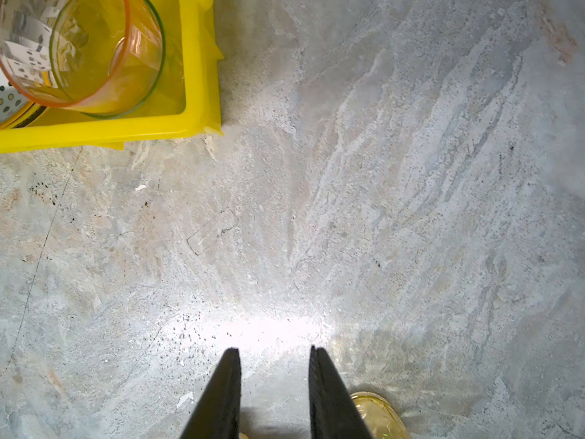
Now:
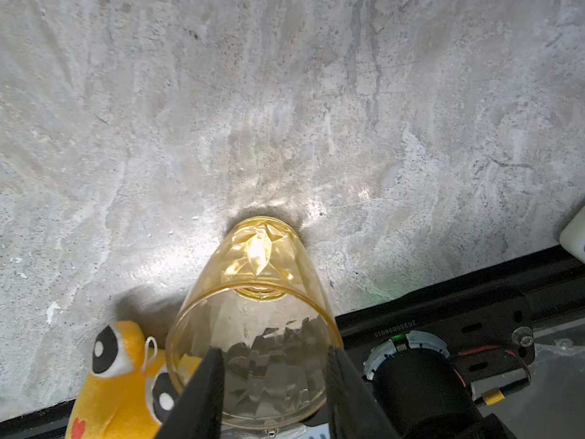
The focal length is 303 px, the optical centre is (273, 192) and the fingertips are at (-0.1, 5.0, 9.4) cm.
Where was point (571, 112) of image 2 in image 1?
out of view
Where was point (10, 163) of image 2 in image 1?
[221, 287]
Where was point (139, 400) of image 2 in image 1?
out of view
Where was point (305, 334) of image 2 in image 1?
out of view
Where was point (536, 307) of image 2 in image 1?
out of view
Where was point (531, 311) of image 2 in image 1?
out of view
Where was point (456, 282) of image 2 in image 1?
out of view
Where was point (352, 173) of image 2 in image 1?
[451, 391]
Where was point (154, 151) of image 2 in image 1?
[320, 319]
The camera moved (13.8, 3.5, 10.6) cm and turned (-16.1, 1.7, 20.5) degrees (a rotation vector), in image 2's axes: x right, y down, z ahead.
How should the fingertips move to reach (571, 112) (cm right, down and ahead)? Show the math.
In image 1: out of view, so can't triangulate
Estimated depth ≈ 19.2 cm
Right of the camera ≈ 19.0 cm
Down from the camera ≈ -4.8 cm
From the fingertips = (right, down, depth) - fingertips = (19.0, -4.8, 19.2) - (-0.1, 5.0, 9.4) = (19.1, -9.8, 9.8) cm
Would closing now pinch that exact spot? no
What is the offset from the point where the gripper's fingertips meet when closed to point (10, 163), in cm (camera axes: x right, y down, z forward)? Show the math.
In image 1: (221, 287)
Lens distortion: small
Corrected for the turn = (221, 287) rotated by (16.1, -1.7, -20.5) degrees = (235, 214)
Parallax in x = 235 - 10 = 225 px
Pixels from centre = 235 - 273 = -38 px
Depth = (focal length · move right - pixels from centre · move ahead) / parallax = (303 · 13.8 - (-38) · 10.6) / 225 = (4181.4 - (-402.8)) / 225 = 4584.2 / 225 = 20.4 cm
Right of the camera ≈ -17.9 cm
Down from the camera ≈ -1.8 cm
From the fingertips = (right, down, depth) - fingertips = (-17.9, -1.8, 20.4) - (-0.1, 5.0, 9.4) = (-17.8, -6.8, 11.0) cm
Would closing now pinch that exact spot? no
